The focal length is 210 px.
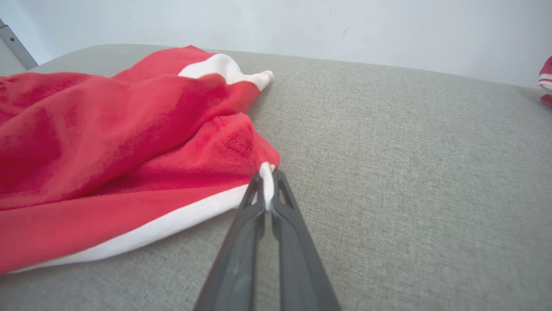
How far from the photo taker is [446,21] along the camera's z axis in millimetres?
354

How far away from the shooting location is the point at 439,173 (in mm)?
143

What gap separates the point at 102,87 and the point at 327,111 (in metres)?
0.17

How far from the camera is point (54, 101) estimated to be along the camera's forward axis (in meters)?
0.13

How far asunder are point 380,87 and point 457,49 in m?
0.29

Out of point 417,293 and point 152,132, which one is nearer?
point 417,293

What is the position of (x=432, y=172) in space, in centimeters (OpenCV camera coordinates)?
(10.7, 0.0, 14.4)

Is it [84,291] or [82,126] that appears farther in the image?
[82,126]

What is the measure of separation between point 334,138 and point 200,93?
10.4 centimetres

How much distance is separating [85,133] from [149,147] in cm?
4.1

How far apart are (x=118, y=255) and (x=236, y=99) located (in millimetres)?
126

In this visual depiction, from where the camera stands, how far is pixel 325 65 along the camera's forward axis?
0.29m

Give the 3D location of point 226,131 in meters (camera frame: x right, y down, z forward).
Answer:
(-0.034, -0.028, 0.144)

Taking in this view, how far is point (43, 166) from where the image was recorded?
0.428 feet

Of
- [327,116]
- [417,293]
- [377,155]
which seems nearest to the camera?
[417,293]

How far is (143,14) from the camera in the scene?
0.52 m

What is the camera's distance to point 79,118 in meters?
0.13

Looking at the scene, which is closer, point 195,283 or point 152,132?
point 195,283

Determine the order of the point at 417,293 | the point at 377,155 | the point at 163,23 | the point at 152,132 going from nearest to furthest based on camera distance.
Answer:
the point at 417,293, the point at 152,132, the point at 377,155, the point at 163,23

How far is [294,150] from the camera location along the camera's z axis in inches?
6.34

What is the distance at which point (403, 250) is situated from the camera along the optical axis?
0.11 metres

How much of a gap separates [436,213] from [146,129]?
7.03 inches

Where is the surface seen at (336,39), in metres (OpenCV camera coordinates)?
(0.123, -0.272, 0.432)
